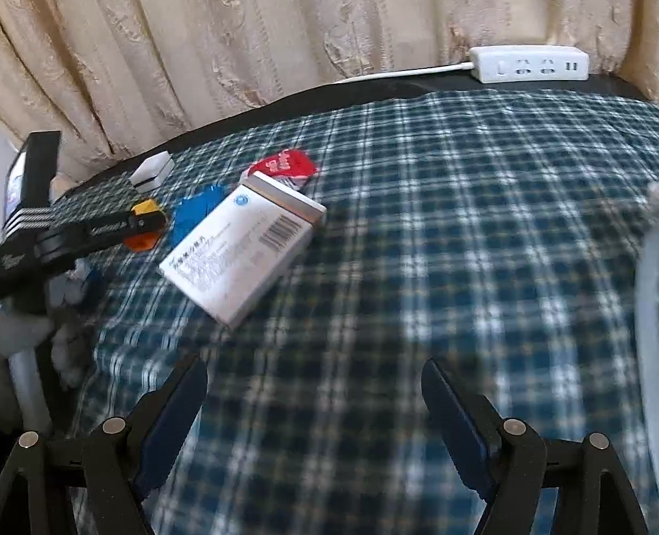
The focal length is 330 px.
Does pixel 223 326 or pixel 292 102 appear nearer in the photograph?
pixel 223 326

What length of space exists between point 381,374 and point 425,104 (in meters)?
0.302

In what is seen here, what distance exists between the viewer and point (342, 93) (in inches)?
15.40

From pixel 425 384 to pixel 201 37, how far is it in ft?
1.590

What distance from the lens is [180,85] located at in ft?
1.352

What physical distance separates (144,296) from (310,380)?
0.166 metres

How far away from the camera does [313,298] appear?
0.634 feet

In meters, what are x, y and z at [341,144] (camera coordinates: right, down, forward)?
(0.013, -0.121, 0.307)

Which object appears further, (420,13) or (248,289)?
(420,13)

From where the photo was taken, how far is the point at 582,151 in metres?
0.210

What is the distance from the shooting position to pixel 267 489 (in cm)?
12.5

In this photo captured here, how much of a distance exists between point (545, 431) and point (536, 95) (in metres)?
0.356

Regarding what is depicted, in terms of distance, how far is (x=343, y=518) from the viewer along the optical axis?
0.110 meters

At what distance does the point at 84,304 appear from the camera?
0.264m

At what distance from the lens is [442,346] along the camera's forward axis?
151mm

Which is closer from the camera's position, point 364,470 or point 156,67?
point 364,470

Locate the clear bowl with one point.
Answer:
(654, 388)

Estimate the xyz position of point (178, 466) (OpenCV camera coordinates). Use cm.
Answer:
(-8.0, 10.8, 14.0)
